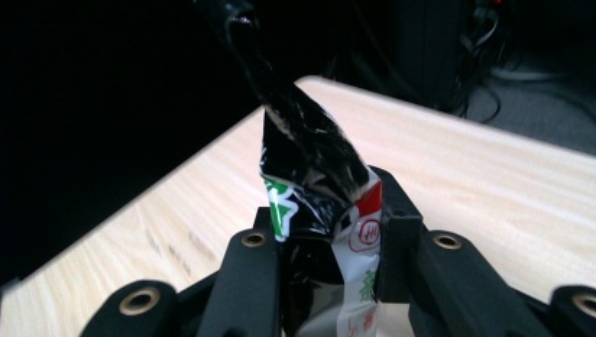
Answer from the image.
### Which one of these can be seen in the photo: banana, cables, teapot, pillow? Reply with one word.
Cables

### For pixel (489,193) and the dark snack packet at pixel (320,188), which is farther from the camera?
pixel (489,193)

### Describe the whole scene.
A gripper holds a shiny, crumpled wrapper with printed patches on it, and part of the wrapper sticks up. Beneath it is a pale wood-grain surface. The background is dark, with some cables near the floor at the upper right.

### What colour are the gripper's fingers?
Black

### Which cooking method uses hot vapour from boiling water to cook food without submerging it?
Steaming

